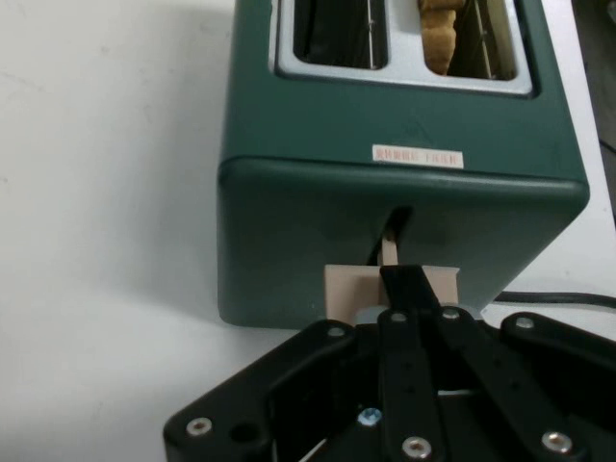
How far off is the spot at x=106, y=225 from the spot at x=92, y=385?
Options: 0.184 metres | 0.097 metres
0.097 metres
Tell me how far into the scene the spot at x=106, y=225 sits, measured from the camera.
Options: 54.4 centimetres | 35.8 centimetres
35.8 centimetres
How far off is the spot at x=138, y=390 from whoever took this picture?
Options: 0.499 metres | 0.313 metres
0.313 metres
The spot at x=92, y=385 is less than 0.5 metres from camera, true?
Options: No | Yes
Yes
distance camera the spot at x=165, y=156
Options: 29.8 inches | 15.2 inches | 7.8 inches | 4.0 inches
15.2 inches
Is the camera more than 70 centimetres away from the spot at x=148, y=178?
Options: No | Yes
No
